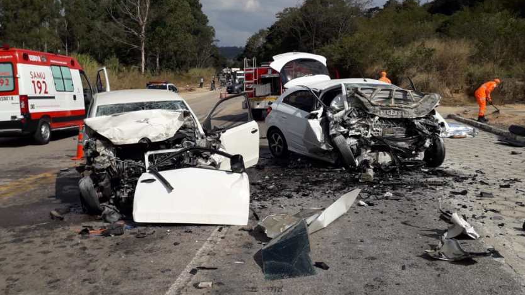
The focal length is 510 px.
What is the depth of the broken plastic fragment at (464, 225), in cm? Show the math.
Edges: (445, 235), (479, 235)
Physical size ≈ 35.2 cm
Size in the image = 479 - 445 = 34 px
Distance from the camera = focal length * physical size / size in the image = 510 * 35.2 / 34 = 528.0 cm
